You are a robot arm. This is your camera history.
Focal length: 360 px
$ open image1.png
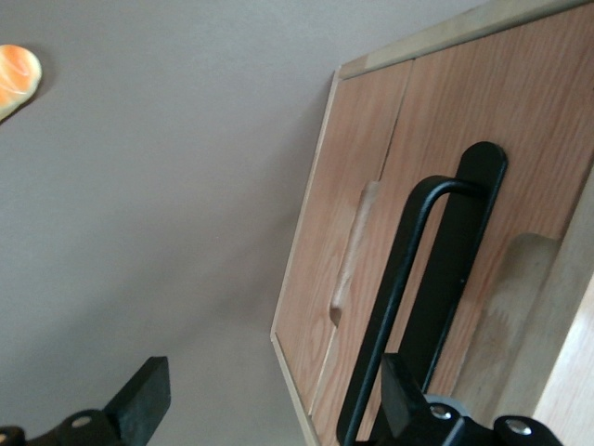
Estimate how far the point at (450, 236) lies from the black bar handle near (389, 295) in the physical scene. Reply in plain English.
Straight-line distance, the black bar handle near (389, 295) to the point at (450, 236): 4 centimetres.

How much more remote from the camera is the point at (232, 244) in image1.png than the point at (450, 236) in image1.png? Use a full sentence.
The point at (232, 244) in image1.png sits deeper in the scene than the point at (450, 236) in image1.png, by 21 centimetres.

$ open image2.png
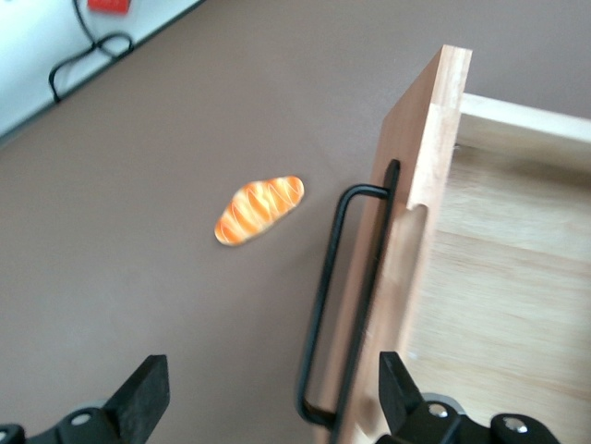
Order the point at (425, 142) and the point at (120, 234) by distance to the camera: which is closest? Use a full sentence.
Of the point at (120, 234) and the point at (425, 142), the one nearer the lens is the point at (425, 142).

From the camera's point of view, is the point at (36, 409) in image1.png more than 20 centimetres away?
Yes.

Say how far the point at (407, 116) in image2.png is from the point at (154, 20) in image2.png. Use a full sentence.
The point at (154, 20) in image2.png lies at a distance from the point at (407, 116) in image2.png of about 39 centimetres.

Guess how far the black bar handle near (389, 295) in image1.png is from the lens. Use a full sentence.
The z-distance from the camera to the black bar handle near (389, 295) in image1.png is 17 centimetres.

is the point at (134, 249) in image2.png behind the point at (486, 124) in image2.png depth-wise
Yes.

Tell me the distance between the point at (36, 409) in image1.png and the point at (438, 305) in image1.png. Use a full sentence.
Measured point to point, the point at (36, 409) in image1.png and the point at (438, 305) in image1.png are 44 centimetres apart.

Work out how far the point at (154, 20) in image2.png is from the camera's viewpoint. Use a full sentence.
The distance from the camera to the point at (154, 20) in image2.png is 46 centimetres.

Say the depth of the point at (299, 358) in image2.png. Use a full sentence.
Relative to the camera, the point at (299, 358) in image2.png sits at a depth of 48 centimetres.

